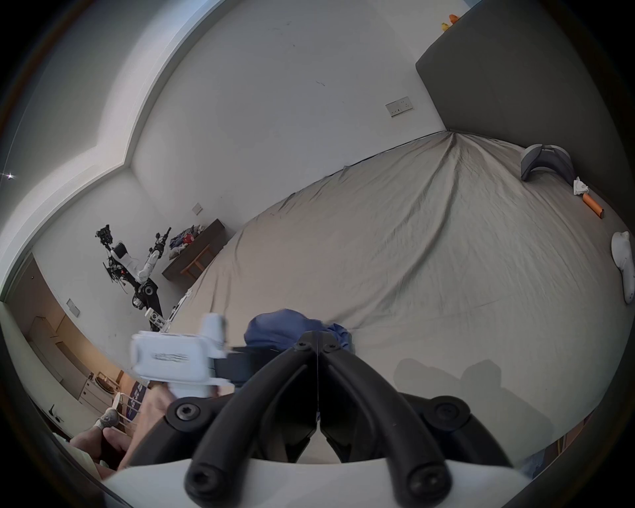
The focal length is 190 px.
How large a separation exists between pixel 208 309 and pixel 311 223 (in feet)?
1.815

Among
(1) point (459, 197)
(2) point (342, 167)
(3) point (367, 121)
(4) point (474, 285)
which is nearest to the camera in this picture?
(4) point (474, 285)

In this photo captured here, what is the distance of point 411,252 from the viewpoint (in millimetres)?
333

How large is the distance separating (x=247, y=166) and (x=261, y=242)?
0.911m

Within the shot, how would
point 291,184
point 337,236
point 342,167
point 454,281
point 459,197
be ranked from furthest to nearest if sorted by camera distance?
point 291,184
point 342,167
point 337,236
point 459,197
point 454,281

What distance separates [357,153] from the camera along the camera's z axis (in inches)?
48.00

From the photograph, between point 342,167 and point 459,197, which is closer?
point 459,197

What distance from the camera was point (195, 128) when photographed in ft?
4.082

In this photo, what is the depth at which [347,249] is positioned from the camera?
46.7 cm

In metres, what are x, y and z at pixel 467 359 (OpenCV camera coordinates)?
(0.172, 0.121, 0.146)

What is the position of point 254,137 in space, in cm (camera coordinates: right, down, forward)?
(-50.7, -94.2, 126.4)

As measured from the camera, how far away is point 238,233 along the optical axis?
156.8cm

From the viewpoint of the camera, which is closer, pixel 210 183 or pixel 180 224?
pixel 210 183

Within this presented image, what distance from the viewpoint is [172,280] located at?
1.953 meters

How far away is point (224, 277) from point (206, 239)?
1.118 m

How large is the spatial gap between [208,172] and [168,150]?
2.140ft

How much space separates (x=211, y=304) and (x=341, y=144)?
128.3 centimetres

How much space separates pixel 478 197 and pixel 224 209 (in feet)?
6.669

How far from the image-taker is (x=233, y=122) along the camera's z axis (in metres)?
1.198

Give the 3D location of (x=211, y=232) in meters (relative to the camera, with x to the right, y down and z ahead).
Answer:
(-1.127, -0.237, 1.776)

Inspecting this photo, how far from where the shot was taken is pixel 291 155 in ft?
4.357

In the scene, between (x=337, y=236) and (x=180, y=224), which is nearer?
(x=337, y=236)

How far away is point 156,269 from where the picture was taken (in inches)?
71.65
